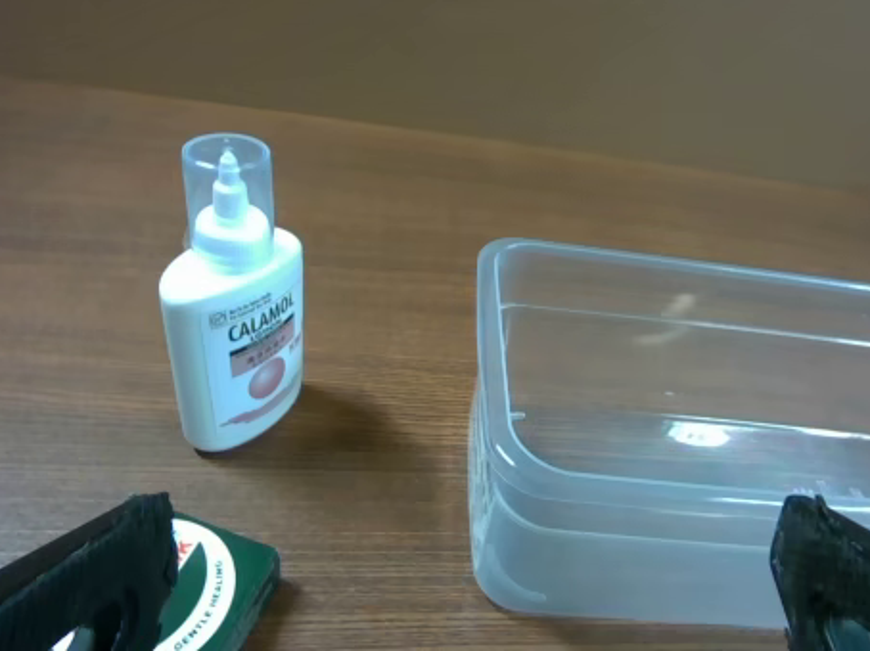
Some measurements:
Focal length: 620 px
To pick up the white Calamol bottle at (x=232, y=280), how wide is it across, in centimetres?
~5.5 centimetres.
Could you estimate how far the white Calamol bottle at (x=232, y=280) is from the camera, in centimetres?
~23.0 centimetres.
